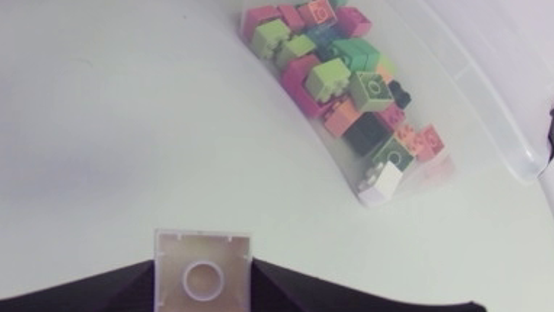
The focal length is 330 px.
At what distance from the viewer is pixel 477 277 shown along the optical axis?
32.0 centimetres

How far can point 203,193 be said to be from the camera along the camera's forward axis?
0.255 m

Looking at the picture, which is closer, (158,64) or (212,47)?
(158,64)

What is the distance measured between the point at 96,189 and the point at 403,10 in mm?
244

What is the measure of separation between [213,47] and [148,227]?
0.633ft

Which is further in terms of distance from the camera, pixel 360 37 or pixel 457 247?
pixel 457 247

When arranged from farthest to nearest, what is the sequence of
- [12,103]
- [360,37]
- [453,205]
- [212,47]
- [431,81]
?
[453,205], [212,47], [12,103], [360,37], [431,81]

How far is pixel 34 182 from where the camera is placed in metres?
0.210

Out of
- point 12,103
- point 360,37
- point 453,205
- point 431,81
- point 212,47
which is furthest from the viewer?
point 453,205

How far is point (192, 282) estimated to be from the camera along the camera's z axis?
0.092 m

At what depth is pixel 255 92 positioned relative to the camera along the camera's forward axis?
0.313m

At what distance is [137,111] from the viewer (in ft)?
0.871

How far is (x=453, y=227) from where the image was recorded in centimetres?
33.3

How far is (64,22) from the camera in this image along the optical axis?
0.282 meters

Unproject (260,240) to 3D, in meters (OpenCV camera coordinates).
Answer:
(-0.012, 0.066, 0.255)

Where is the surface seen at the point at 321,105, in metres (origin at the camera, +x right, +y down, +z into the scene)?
(0.040, -0.045, 0.289)

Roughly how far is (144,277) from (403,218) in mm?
287

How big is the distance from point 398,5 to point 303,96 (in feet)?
0.498

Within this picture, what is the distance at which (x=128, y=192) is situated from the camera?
0.769ft

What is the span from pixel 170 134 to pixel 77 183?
0.288 ft

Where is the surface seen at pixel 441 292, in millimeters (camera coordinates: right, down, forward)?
(179, 134, 294)

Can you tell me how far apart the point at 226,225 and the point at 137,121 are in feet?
0.383
